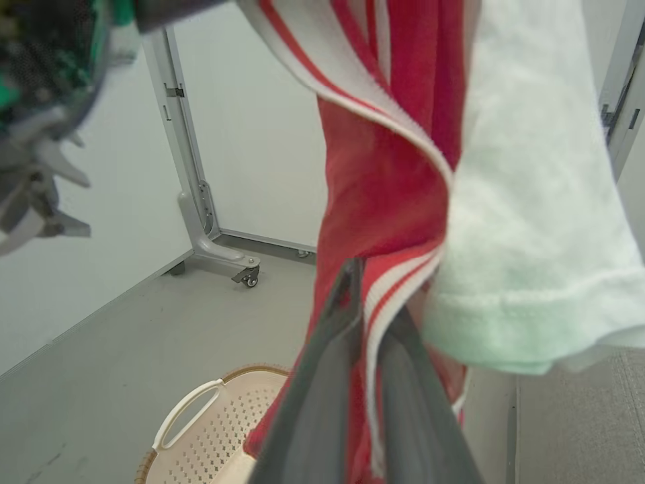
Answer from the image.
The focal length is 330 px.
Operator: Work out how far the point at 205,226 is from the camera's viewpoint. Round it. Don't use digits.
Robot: One hundred seven centimetres.
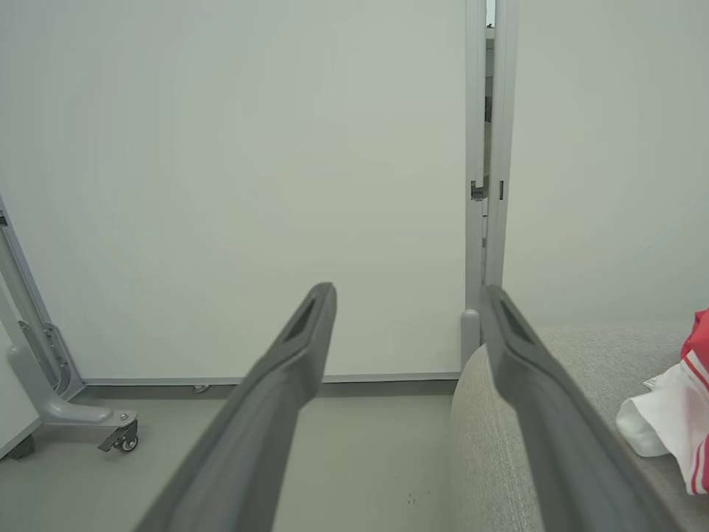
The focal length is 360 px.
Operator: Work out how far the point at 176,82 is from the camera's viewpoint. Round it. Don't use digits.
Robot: Sixty-six centimetres.
